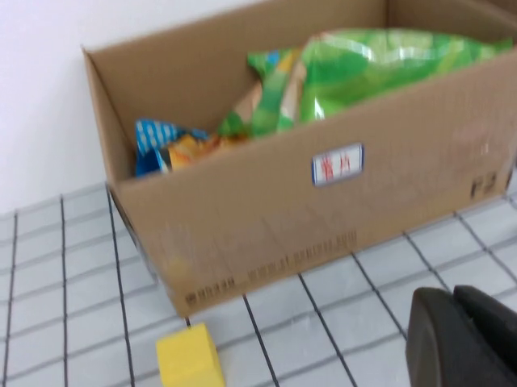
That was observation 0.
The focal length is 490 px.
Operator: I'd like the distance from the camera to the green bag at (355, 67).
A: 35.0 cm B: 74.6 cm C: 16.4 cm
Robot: A
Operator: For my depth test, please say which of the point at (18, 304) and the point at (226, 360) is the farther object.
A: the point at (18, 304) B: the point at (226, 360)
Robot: A
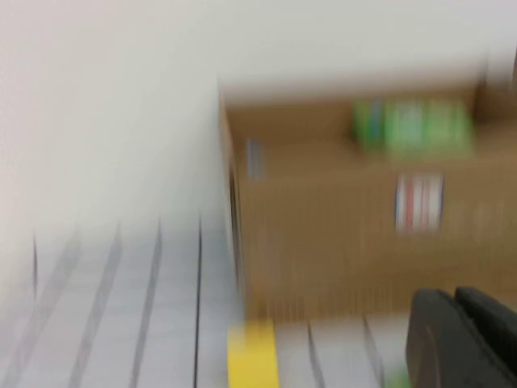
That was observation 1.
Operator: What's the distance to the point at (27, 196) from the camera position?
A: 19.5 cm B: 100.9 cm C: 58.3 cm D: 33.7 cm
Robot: C
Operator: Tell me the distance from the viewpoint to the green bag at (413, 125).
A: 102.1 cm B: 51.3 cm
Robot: B
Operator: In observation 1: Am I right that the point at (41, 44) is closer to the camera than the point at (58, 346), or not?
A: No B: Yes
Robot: A
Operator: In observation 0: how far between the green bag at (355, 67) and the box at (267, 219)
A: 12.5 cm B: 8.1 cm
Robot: A
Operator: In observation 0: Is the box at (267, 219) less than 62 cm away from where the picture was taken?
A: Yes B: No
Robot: A
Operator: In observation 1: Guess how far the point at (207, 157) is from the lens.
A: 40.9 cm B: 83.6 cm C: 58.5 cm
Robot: C
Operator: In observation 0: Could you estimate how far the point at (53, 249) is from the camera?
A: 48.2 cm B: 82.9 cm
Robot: A
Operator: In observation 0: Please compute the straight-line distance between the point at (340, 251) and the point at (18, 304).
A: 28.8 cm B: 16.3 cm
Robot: A
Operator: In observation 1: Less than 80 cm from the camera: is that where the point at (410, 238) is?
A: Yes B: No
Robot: A
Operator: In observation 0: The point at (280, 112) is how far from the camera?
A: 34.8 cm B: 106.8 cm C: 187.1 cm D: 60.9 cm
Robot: A
